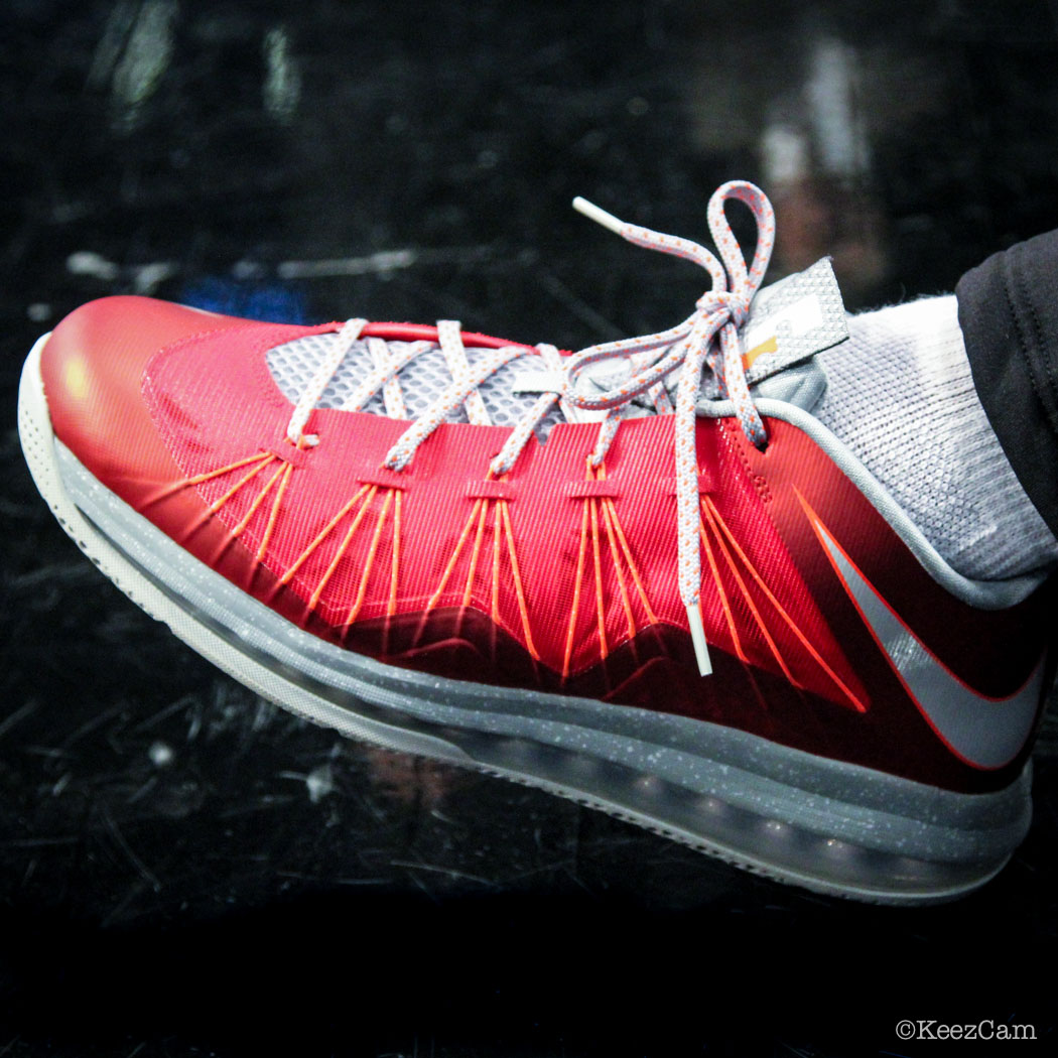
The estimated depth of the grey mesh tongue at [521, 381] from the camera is 49 cm.
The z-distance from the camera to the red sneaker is 46 cm.
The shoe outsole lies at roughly 48 cm from the camera.
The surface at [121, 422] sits 48 cm from the camera.
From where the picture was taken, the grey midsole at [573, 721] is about 48 cm away.
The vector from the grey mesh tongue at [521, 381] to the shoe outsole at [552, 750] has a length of 11 cm.
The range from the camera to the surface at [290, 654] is 48 cm.
